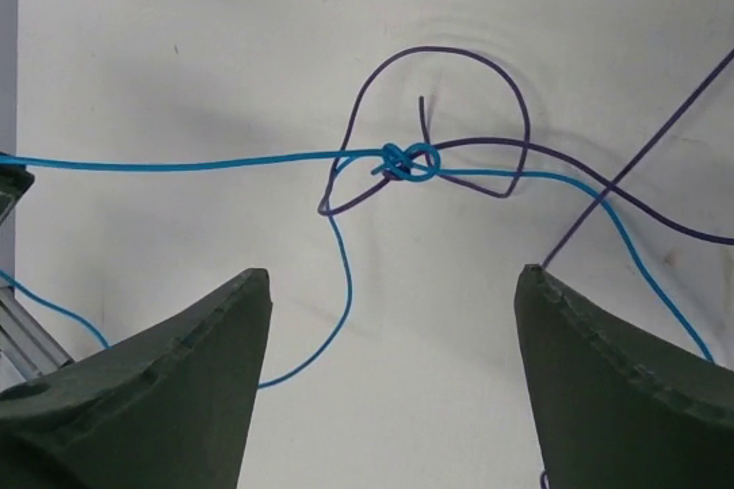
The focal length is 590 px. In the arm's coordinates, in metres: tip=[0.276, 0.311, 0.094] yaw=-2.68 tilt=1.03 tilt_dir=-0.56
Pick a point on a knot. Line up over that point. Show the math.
Knot: at (400, 168)
Where the gripper would land: (539, 248)
Error right in the picture: about -0.064 m
Error up in the picture: about 0.028 m
Picture right, in the arm's axes = (cos(yaw), sin(yaw)) = (cos(-2.68), sin(-2.68)) = (-0.895, -0.445)
Picture up, in the arm's axes = (-sin(yaw), cos(yaw)) = (0.445, -0.895)
Move = error right * picture right + error up * picture up = -0.064 * (-0.895, -0.445) + 0.028 * (0.445, -0.895) = (0.070, 0.003) m
Goal = tip + move = (0.276, 0.311) + (0.070, 0.003) = (0.346, 0.314) m
Distance to move = sqrt(0.070^2 + 0.003^2) = 0.070 m
Already lined up (within 0.02 m)? 0.070 >= 0.02, so no
